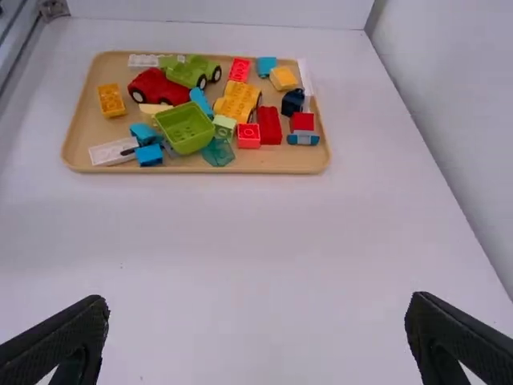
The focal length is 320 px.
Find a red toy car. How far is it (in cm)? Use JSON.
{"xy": [150, 87], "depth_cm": 48.3}
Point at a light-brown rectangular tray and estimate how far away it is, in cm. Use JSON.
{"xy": [90, 130], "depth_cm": 45.8}
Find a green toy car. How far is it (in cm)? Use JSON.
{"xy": [191, 71], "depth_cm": 50.1}
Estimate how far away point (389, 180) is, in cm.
47.7
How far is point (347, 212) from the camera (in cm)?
43.4
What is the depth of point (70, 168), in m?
0.421
